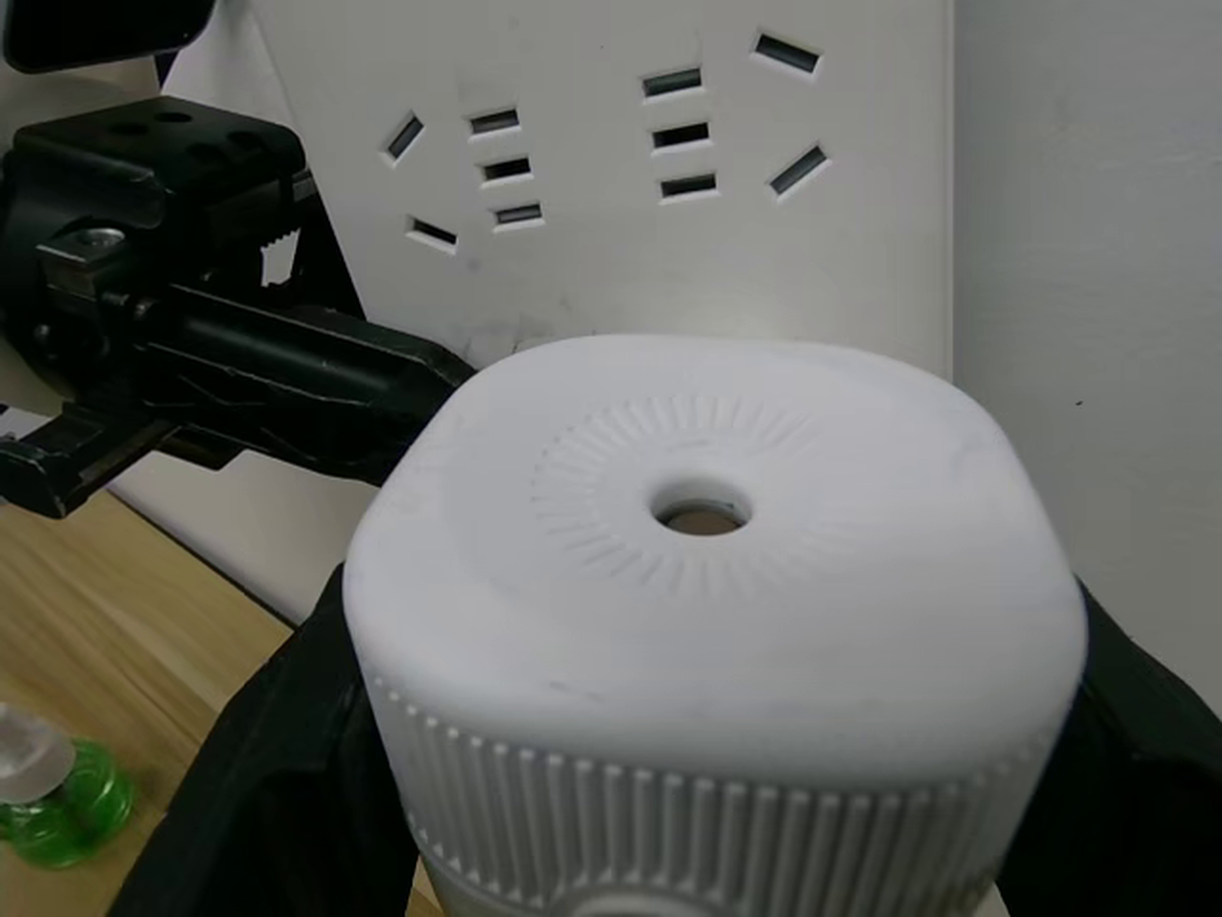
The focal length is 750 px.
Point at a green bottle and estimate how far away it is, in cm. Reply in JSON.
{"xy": [65, 797], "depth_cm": 28.6}
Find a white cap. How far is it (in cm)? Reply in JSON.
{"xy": [35, 753], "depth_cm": 27.1}
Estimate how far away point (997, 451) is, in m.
0.070
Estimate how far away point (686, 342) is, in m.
0.082
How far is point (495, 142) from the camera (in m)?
0.093
